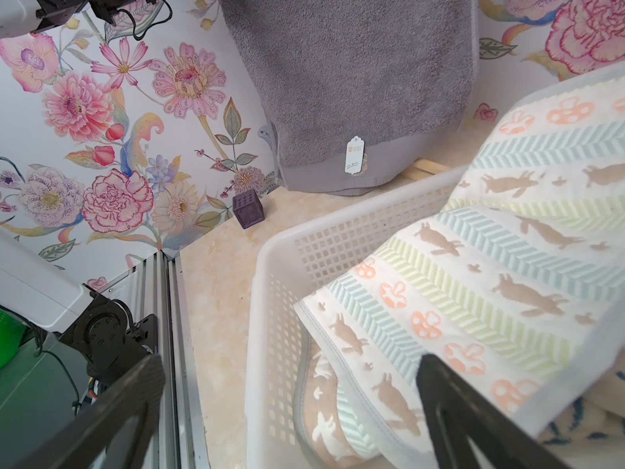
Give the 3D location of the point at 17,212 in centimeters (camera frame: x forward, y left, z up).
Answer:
(48.1, 60.5, 4.2)

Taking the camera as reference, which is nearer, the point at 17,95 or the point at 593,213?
the point at 593,213

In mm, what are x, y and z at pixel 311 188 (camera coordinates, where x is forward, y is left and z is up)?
(605, 6, 101)

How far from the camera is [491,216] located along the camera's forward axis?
26.2 centimetres

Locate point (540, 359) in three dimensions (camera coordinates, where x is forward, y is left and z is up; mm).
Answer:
(185, -145, -74)

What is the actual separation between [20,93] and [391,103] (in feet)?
2.17

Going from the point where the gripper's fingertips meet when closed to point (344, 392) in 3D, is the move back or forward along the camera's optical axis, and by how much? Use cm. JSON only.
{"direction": "forward", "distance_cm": 14.0}

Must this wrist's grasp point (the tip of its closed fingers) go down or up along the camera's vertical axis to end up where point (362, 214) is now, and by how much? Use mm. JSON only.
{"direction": "up", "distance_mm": 72}

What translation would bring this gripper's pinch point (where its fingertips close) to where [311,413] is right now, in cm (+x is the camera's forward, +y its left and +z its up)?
(14.0, -0.7, -9.9)

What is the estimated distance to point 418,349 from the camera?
232mm

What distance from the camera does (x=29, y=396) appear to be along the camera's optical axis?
442 millimetres

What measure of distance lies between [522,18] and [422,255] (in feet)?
1.44

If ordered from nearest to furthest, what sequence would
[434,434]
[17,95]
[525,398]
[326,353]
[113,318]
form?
[434,434] < [525,398] < [326,353] < [113,318] < [17,95]

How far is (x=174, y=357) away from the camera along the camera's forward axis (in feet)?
1.36

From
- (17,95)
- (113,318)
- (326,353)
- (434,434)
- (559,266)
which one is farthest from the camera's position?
(17,95)

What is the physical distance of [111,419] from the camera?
2.64 inches

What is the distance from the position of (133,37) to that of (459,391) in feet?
2.19

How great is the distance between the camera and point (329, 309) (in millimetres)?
292

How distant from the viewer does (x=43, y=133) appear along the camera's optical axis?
0.45 meters

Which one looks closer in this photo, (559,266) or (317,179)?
(559,266)

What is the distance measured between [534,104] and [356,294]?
0.26 m

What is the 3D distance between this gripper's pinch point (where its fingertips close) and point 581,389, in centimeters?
17.2

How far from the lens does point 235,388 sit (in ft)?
1.13

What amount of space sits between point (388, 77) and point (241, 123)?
35.5 centimetres

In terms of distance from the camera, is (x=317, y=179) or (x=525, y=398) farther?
(x=317, y=179)

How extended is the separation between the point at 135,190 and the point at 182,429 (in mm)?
479

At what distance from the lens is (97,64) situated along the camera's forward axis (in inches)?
17.68
